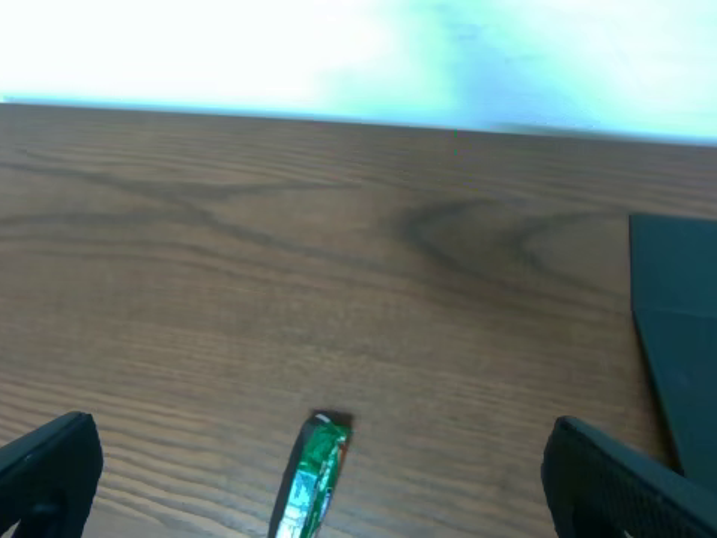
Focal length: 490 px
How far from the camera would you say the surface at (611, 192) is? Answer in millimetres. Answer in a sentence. The distance from the camera to the surface at (611, 192) is 406 mm.
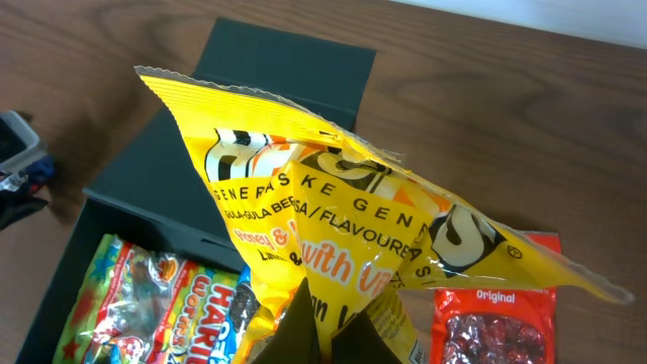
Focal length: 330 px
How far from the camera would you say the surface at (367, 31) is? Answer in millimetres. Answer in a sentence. The distance from the camera to the surface at (367, 31) is 371 mm.
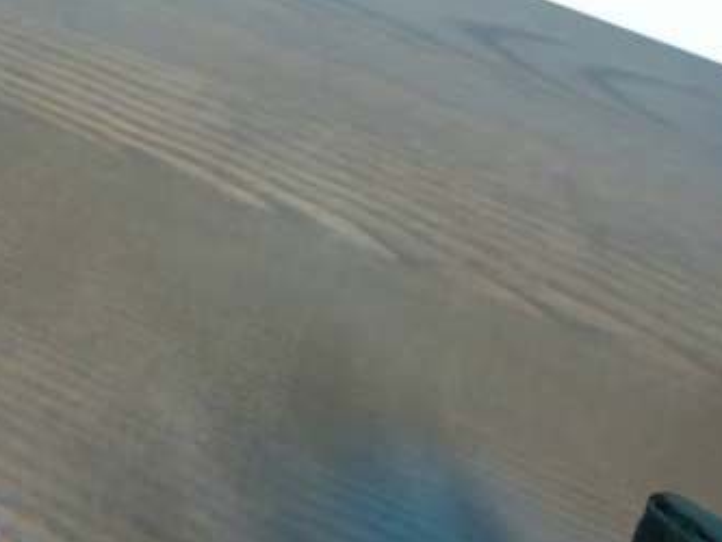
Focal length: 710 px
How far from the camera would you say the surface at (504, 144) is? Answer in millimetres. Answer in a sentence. The distance from the camera to the surface at (504, 144) is 414 mm.
